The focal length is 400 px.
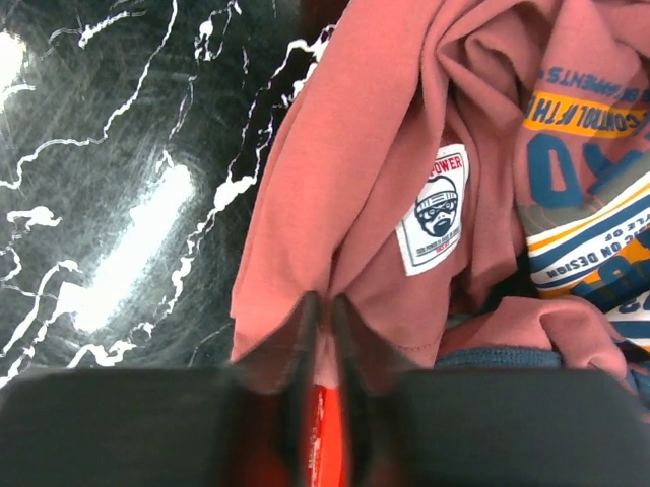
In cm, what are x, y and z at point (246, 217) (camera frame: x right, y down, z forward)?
(-4.9, -1.8, 23.8)

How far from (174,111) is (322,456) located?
200 millimetres

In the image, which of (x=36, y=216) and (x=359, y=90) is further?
(x=36, y=216)

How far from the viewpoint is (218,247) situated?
23.9 cm

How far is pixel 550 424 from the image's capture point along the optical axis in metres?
0.03

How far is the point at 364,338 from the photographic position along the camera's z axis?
9.6cm

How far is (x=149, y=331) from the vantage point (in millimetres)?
244

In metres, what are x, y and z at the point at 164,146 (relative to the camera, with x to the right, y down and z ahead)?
(-0.089, -0.055, 0.214)

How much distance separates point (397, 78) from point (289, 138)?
4.2cm

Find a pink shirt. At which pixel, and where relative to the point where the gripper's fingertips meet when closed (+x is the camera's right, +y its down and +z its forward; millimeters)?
(355, 152), offset (11, -51, -15)

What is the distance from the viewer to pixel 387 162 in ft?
0.46

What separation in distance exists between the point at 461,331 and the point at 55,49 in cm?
22.7

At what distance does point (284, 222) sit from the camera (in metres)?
0.14

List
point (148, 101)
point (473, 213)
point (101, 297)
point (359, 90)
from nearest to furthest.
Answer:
point (359, 90) → point (473, 213) → point (148, 101) → point (101, 297)

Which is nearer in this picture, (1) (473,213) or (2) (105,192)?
(1) (473,213)

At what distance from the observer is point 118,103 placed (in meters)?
0.20

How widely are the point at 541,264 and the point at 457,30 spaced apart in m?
0.09

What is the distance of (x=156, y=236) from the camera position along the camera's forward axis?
0.23 meters
